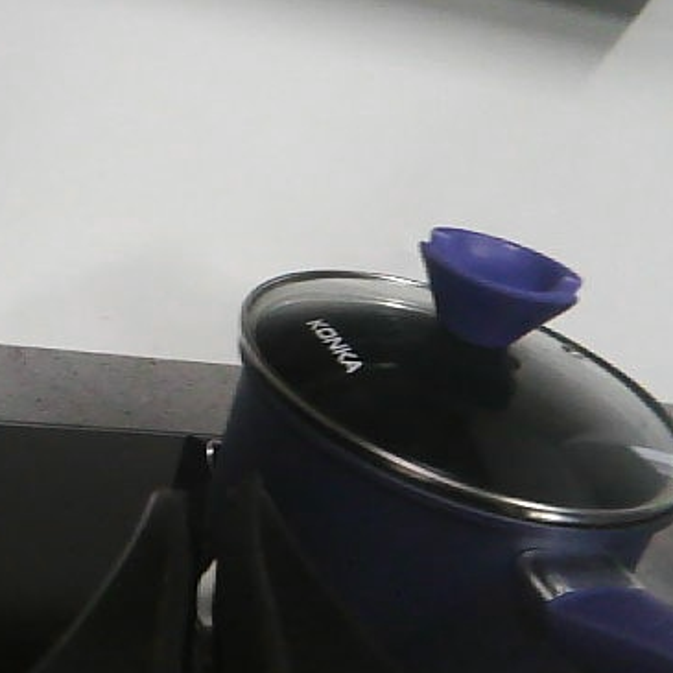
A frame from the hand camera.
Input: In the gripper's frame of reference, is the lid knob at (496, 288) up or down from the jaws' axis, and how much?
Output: Down by 2.8 centimetres.
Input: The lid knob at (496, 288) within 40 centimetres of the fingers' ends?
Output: Yes.
